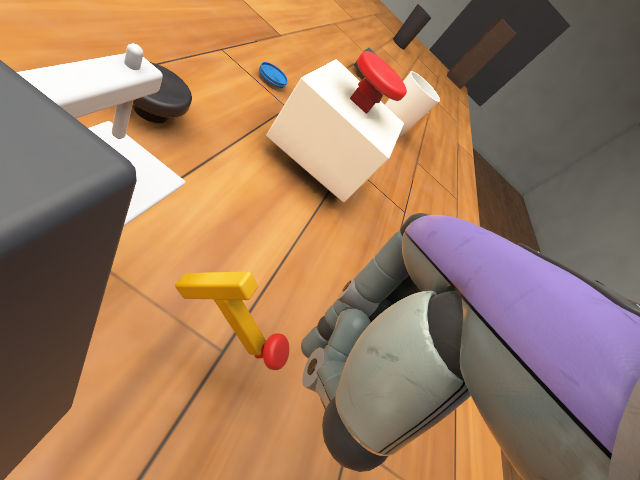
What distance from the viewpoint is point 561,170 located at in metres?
4.314

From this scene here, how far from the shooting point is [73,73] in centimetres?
10.3

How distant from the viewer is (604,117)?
150.89 inches

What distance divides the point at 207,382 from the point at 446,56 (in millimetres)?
2259

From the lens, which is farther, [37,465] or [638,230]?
[638,230]

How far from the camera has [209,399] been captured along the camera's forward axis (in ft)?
0.678

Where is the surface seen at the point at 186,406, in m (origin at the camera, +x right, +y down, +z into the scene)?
(-0.083, 0.104, 0.197)

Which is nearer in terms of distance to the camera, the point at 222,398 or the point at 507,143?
the point at 222,398

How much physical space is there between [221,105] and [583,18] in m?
4.775

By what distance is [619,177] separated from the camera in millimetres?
3459

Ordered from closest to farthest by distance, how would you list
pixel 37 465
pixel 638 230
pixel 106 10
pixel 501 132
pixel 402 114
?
pixel 37 465 → pixel 106 10 → pixel 402 114 → pixel 638 230 → pixel 501 132

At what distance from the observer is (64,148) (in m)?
0.030

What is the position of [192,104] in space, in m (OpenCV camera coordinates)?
(-0.142, -0.150, 0.352)

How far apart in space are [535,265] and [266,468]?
8.30 inches

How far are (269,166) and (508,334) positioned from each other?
0.341 metres

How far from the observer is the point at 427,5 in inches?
148.38

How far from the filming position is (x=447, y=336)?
75 millimetres

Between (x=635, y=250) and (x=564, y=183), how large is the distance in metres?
1.632

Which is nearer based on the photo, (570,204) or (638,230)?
(638,230)

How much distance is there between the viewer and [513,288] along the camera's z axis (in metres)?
0.067

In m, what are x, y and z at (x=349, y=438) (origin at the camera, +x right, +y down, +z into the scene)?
(0.008, 0.057, 0.090)

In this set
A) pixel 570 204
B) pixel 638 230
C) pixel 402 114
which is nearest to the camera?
pixel 402 114

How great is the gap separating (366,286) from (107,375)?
0.161 metres
